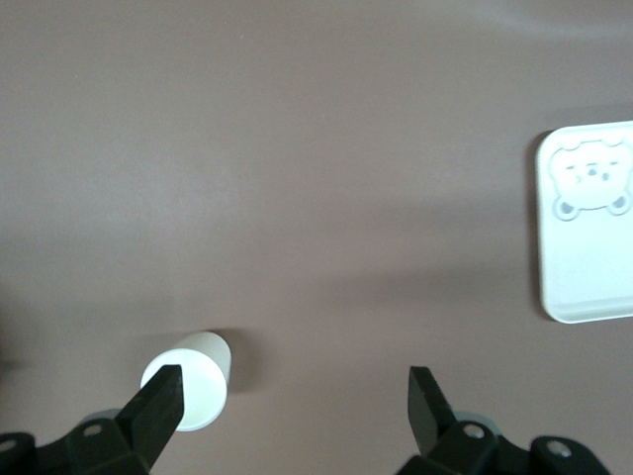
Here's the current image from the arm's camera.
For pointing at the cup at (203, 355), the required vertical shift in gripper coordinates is down.
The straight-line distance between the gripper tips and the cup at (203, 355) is 8.0 inches.
